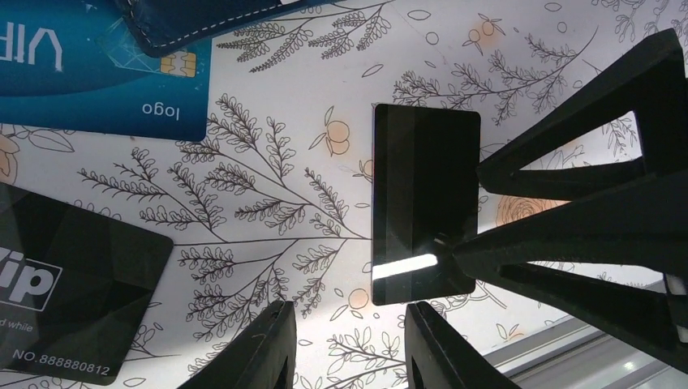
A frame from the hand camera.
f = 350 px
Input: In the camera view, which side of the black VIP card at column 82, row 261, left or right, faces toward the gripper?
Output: Right.
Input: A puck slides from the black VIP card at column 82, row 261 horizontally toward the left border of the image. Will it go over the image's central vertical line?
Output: No.
